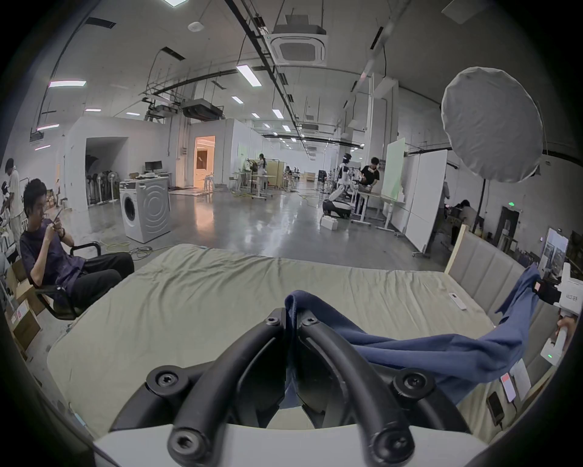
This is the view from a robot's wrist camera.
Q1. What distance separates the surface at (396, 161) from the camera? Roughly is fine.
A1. I'd estimate 338 centimeters.

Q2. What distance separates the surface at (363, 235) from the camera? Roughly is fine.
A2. I'd estimate 312 centimeters.

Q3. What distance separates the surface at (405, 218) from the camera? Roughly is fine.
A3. I'd estimate 318 centimeters.

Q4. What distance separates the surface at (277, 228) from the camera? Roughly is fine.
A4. I'd estimate 303 centimeters.

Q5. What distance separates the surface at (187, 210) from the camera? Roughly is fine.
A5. I'd estimate 363 centimeters.

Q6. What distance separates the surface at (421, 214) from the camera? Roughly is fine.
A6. I'd estimate 255 centimeters.

